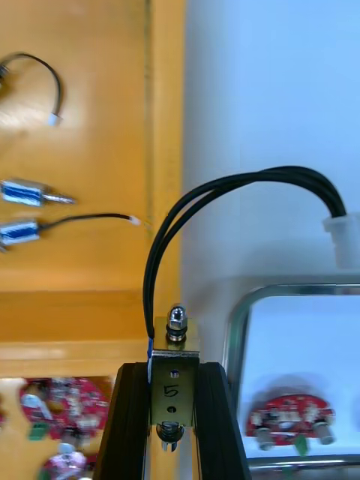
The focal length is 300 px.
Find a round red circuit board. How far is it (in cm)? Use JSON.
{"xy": [284, 418], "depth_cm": 29.7}
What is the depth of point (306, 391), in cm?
30.7
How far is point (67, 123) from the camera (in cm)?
22.0
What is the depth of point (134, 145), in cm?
22.8
